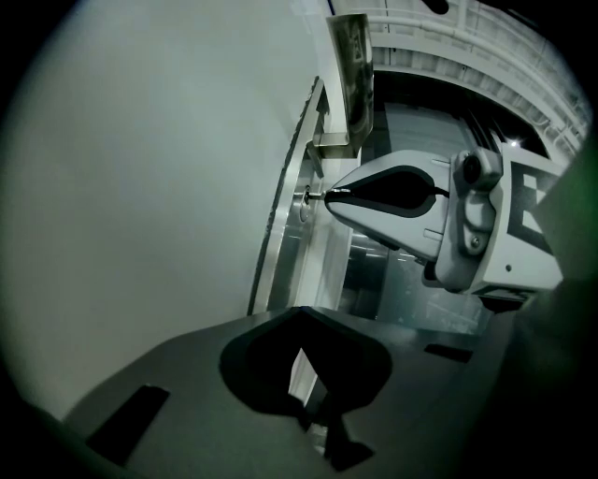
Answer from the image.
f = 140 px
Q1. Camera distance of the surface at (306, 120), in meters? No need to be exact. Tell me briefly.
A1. The distance between the lens and the surface at (306, 120) is 0.13 meters.

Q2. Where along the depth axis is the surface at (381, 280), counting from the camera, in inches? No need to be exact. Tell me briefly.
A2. The surface at (381, 280) lies at roughly 19 inches from the camera.

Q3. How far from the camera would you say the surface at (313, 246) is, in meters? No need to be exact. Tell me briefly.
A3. The depth of the surface at (313, 246) is 0.17 meters.

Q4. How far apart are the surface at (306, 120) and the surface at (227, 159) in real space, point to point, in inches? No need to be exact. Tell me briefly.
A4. Measured in 3D, the distance from the surface at (306, 120) to the surface at (227, 159) is 5 inches.

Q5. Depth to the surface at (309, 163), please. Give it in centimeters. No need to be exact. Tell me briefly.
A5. The surface at (309, 163) appears at a camera distance of 14 centimeters.

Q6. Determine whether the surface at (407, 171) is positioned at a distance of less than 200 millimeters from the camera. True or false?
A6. true

